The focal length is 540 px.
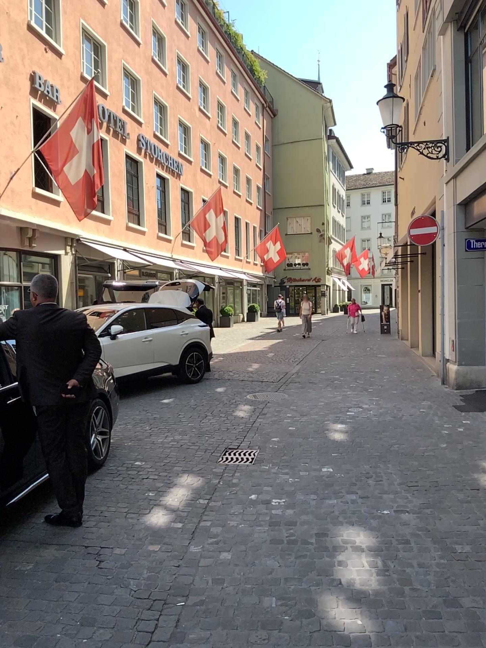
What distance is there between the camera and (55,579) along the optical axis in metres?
3.14

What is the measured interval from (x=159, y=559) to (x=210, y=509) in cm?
88

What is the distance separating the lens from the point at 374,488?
4.47 meters

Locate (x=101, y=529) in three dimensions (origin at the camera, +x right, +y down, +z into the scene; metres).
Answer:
(-1.02, 1.47, 3.85)

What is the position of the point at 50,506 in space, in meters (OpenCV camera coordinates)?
(-1.52, 1.45, 4.26)

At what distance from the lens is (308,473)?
4.97 m

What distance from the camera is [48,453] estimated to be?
13.0 feet

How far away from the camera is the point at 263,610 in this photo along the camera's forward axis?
2.81 m

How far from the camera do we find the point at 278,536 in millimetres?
3678

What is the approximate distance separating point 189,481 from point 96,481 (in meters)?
0.85

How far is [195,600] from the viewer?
2.92 metres

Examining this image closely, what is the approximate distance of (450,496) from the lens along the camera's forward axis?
4246 millimetres

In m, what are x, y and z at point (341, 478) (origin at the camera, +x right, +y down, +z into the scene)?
(0.86, 1.38, 4.77)

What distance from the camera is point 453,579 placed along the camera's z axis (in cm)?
300
